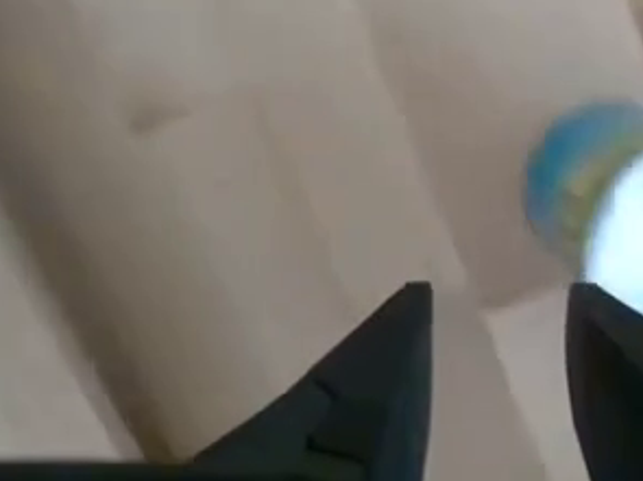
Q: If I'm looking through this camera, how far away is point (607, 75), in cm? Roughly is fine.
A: 25 centimeters.
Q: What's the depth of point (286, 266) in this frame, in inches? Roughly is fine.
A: 11 inches.
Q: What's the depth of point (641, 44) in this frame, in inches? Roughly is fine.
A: 9 inches.
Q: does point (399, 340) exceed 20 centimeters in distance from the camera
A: No.
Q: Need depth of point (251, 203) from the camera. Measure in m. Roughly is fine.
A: 0.28 meters.
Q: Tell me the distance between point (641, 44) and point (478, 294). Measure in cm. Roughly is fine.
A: 11 centimeters.
